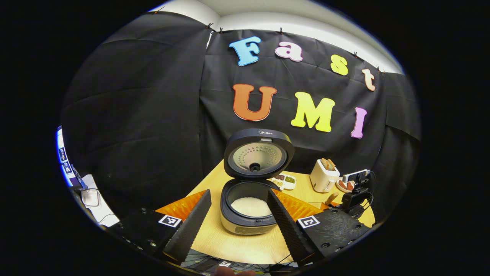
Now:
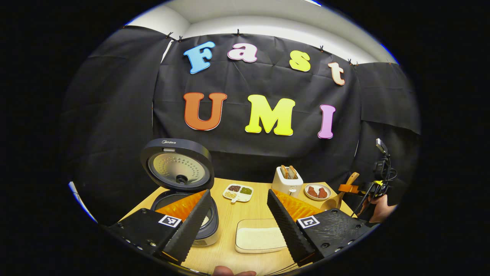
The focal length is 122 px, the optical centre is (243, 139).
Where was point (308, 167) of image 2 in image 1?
[339, 163]
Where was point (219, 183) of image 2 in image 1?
hidden
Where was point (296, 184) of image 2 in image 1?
[335, 176]
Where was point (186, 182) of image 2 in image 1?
[258, 170]
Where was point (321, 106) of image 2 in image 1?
[356, 109]
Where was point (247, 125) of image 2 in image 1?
[293, 119]
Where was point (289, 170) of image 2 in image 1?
[328, 163]
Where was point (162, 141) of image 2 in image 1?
[259, 131]
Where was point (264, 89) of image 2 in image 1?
[309, 87]
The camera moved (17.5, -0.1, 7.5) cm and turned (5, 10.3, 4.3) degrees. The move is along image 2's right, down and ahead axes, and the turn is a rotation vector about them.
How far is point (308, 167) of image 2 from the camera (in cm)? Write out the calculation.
In image 1: (339, 163)
Lens distortion: too large to triangulate
Estimated depth ≈ 80.0 cm
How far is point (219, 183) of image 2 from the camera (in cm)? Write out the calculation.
In image 1: hidden, so can't triangulate
Estimated depth ≈ 71.8 cm
